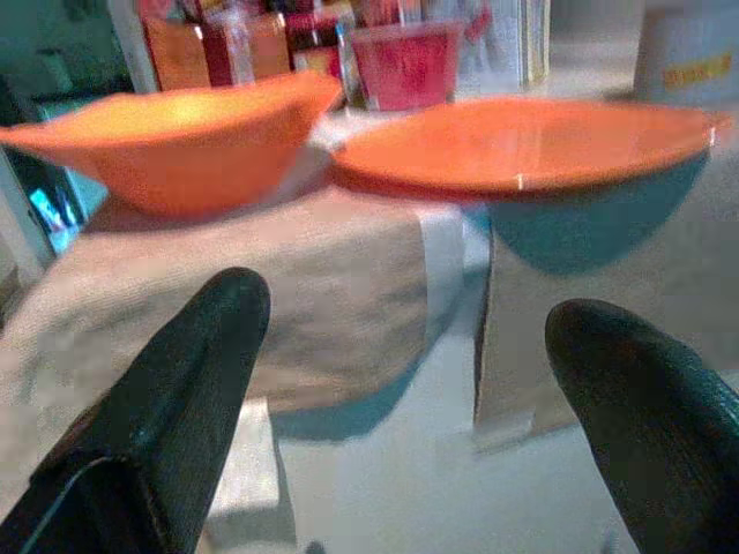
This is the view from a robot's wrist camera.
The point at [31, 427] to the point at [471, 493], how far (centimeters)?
31.8
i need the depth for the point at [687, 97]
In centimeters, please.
37.8
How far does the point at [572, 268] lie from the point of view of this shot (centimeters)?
29.4
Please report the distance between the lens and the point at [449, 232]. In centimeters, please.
25.3
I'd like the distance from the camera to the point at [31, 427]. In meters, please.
0.211
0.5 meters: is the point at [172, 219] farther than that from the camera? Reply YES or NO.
NO
